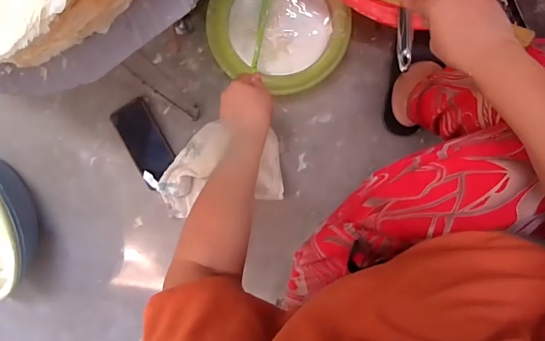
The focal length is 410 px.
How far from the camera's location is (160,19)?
39.0 centimetres

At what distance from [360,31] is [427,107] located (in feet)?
0.663

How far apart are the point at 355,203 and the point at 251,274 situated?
1.280 feet

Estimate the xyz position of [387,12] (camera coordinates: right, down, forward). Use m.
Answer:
(0.168, -0.222, 0.539)

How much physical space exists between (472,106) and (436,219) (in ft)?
0.509

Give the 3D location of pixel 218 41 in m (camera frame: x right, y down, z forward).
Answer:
(-0.087, -0.203, 0.620)

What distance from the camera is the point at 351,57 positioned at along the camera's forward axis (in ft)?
2.253

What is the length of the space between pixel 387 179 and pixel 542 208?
0.177m

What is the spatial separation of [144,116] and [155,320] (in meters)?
0.496

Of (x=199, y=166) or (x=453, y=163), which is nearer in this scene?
(x=453, y=163)

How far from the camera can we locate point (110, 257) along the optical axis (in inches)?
31.30

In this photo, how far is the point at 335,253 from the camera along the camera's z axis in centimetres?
42.7

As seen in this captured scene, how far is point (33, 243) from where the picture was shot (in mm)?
802

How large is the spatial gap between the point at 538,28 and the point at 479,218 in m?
0.442

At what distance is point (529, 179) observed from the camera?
327 millimetres

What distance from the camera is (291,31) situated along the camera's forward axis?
0.645 meters

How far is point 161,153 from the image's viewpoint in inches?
28.14

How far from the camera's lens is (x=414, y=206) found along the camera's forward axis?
0.394 m

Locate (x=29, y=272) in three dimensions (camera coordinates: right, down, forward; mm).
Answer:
(-572, 276, 838)
